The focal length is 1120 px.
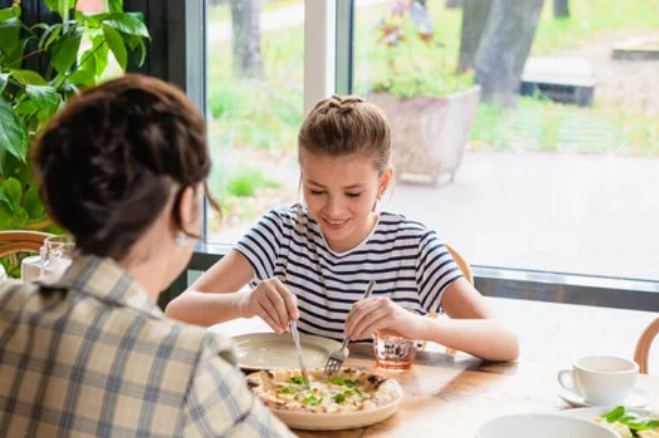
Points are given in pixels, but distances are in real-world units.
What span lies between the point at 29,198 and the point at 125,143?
84.4 inches

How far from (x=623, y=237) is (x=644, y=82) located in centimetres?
41

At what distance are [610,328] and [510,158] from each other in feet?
1.76

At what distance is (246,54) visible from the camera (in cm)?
332

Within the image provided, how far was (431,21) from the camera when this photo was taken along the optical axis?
311 centimetres

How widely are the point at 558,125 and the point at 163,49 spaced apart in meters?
1.18

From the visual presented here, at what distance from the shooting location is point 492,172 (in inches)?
123

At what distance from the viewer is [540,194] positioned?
308 cm

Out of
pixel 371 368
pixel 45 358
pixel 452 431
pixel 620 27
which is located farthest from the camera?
pixel 620 27

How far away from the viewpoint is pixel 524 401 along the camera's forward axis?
1.77 m

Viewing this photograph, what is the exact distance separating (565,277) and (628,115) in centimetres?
47

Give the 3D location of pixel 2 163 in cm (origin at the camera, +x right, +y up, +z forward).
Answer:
(-93, 16, 320)

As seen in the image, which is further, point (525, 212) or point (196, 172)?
point (525, 212)

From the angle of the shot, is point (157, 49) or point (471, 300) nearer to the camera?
point (471, 300)

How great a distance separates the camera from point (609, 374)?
5.44 feet

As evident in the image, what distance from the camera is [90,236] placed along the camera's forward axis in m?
1.17

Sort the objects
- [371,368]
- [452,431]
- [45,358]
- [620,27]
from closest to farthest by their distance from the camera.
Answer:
1. [45,358]
2. [452,431]
3. [371,368]
4. [620,27]

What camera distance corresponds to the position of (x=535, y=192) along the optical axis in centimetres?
308

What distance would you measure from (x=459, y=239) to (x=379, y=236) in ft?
2.91

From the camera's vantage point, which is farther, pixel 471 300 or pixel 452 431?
pixel 471 300

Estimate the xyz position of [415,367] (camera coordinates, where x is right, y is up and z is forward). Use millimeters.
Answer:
(148, -256, 1937)

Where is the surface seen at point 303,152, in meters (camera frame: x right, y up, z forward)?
(-0.05, 0.13, 2.21)

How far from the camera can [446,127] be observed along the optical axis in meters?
3.14
